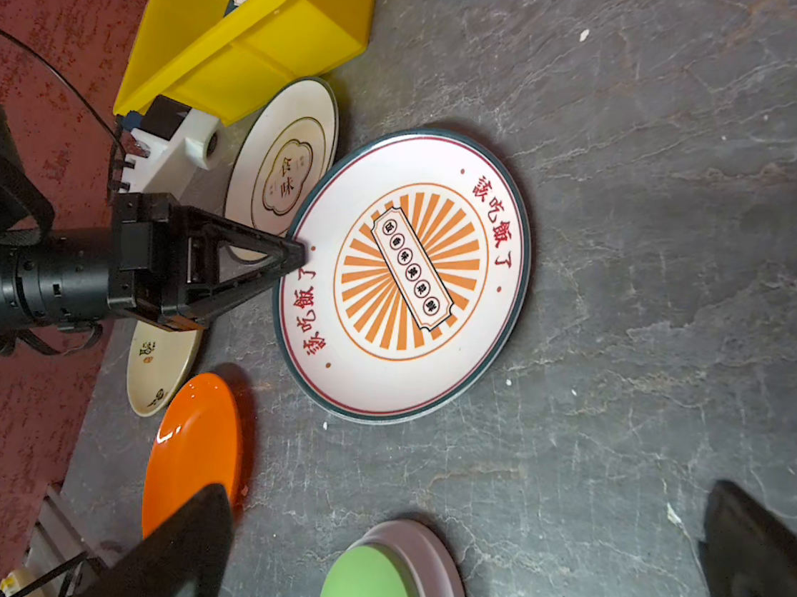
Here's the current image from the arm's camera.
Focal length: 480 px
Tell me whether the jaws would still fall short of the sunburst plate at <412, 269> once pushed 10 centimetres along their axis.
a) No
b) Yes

b)

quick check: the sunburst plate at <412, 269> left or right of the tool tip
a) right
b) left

b)

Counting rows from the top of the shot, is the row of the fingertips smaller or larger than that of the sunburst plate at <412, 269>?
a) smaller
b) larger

b)

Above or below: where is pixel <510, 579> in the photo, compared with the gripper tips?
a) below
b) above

a)

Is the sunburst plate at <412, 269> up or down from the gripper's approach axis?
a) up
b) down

b)

